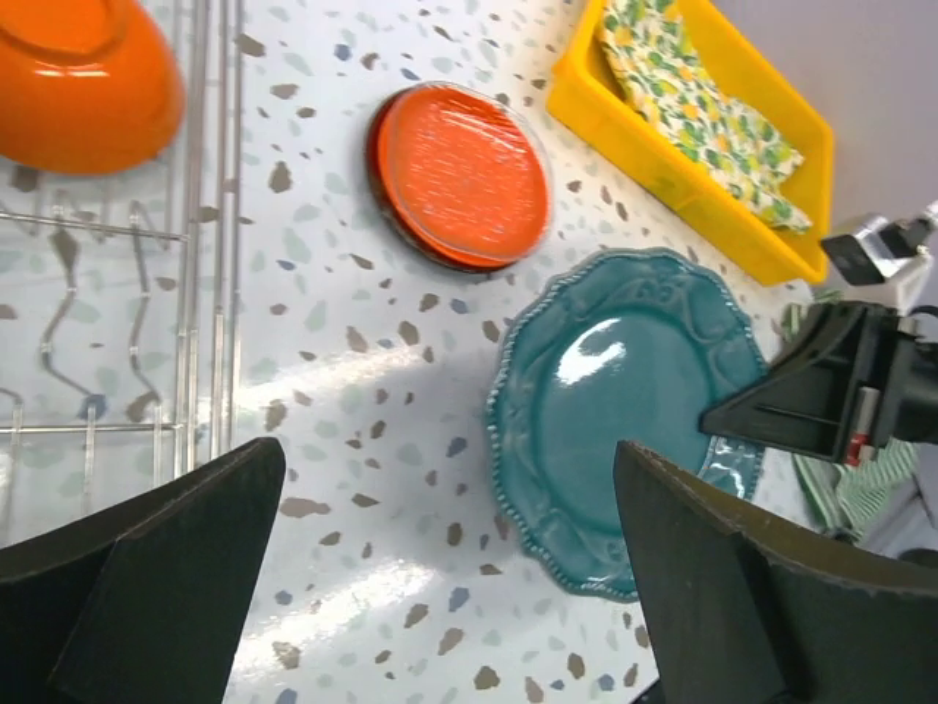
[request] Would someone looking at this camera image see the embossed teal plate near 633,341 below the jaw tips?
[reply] No.
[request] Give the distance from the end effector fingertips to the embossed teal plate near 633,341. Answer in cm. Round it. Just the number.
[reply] 23
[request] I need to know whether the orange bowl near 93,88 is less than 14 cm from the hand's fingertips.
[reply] No.
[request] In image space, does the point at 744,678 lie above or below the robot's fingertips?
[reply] Below.
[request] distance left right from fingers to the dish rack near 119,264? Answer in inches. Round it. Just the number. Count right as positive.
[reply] -8
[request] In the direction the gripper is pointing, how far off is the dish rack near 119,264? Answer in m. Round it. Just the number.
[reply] 0.18
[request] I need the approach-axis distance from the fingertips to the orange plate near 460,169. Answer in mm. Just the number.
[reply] 328
